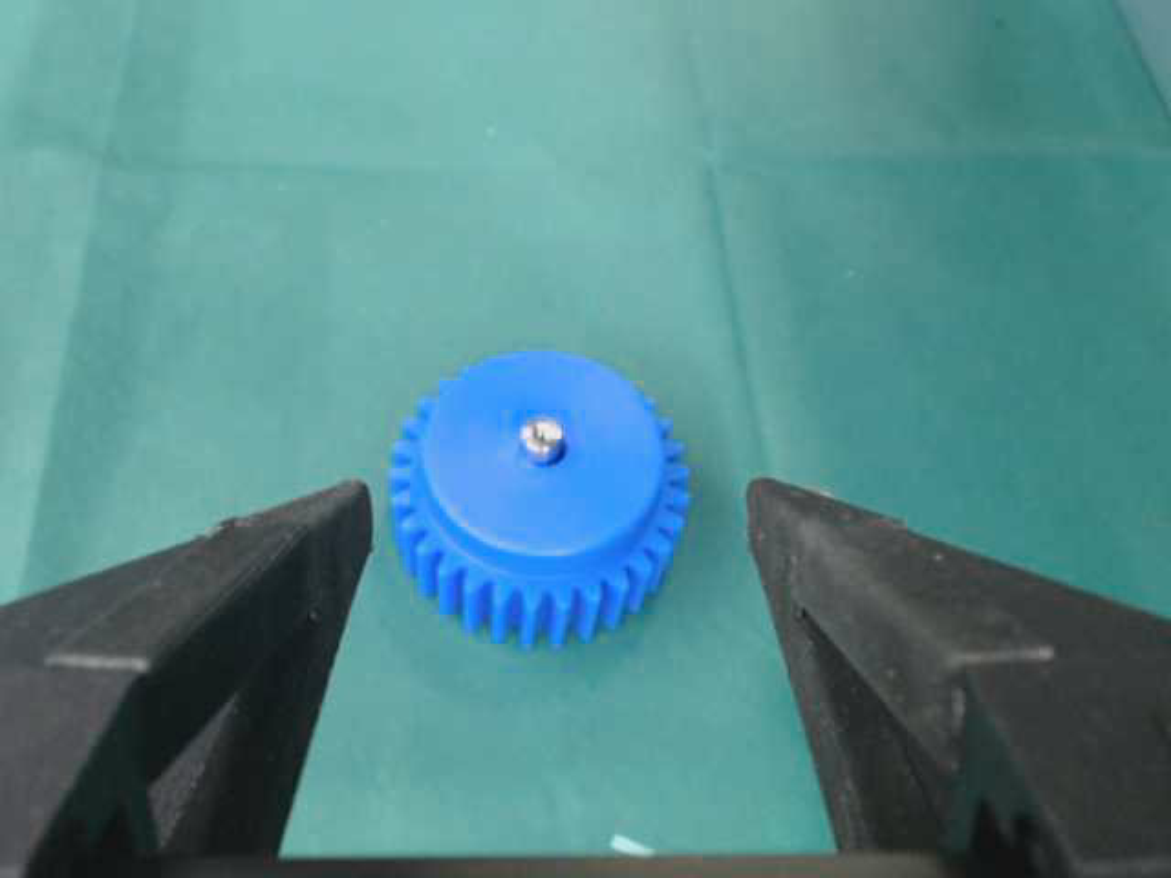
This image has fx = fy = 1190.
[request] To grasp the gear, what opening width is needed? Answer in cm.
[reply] About 9.0 centimetres
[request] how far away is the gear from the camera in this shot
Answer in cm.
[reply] About 34.4 centimetres
